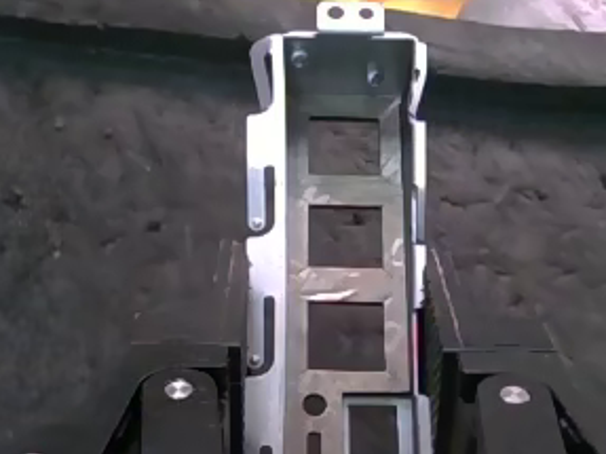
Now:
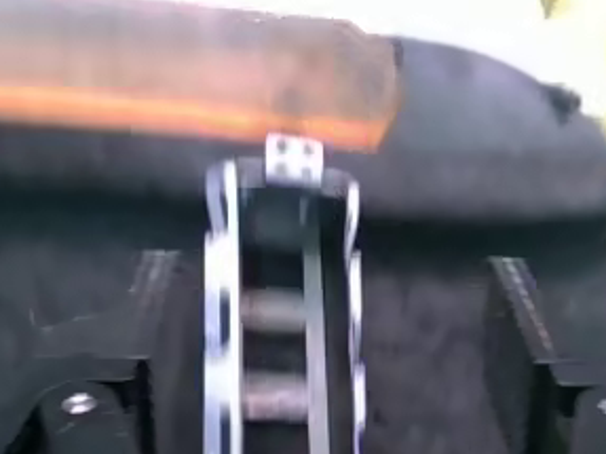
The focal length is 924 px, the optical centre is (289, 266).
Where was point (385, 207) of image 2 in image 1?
[457, 68]
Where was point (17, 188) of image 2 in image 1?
[122, 40]
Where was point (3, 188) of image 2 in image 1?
[109, 40]
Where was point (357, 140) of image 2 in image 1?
[431, 18]
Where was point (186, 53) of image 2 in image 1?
out of view
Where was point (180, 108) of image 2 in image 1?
out of view
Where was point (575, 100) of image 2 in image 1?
out of view
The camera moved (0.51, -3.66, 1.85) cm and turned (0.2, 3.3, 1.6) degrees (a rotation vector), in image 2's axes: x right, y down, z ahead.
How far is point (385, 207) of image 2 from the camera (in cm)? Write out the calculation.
In image 1: (457, 68)
Lens distortion: small
Without the rotation = (457, 68) rotated by (-0.2, -3.3, -1.6) degrees = (397, 69)
Disparity in y = 69 - 207 = -138 px
Pixels from centre = 69 - 266 = -197 px
Depth = (focal length * move down - pixels from centre * move ahead) / disparity = (924 * (-3.66) - (-197) * 1.85) / (-138) = (-3381.84 - (-364.45)) / (-138) = -3017.39 / (-138) = 21.9 cm
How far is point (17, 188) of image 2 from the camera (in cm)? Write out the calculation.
In image 1: (122, 40)
Lens distortion: small
Without the rotation = (122, 40) rotated by (-0.2, -3.3, -1.6) degrees = (60, 46)
Disparity in y = 46 - 188 = -142 px
Pixels from centre = 46 - 266 = -220 px
Depth = (focal length * move down - pixels from centre * move ahead) / disparity = (924 * (-3.66) - (-220) * 1.85) / (-142) = (-3381.84 - (-407)) / (-142) = -2974.84 / (-142) = 20.9 cm
